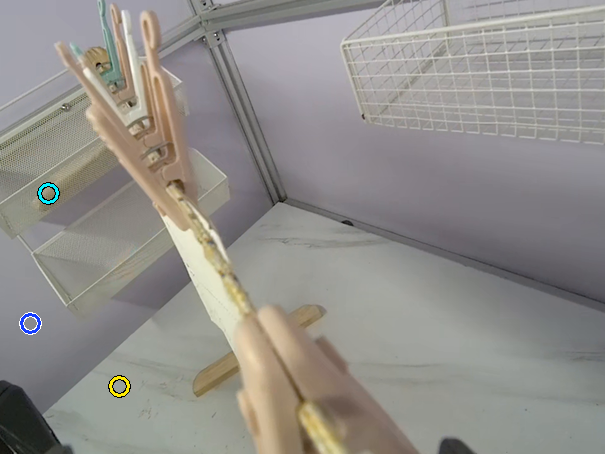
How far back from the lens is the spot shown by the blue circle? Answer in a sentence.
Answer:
It's roughly 70.4 cm from the lens.
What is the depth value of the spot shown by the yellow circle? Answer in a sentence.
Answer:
Its depth is about 69.7 cm.
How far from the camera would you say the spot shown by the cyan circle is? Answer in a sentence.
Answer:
The depth is 55.5 cm.
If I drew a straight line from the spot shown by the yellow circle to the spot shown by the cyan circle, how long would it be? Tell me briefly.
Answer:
33.4 cm
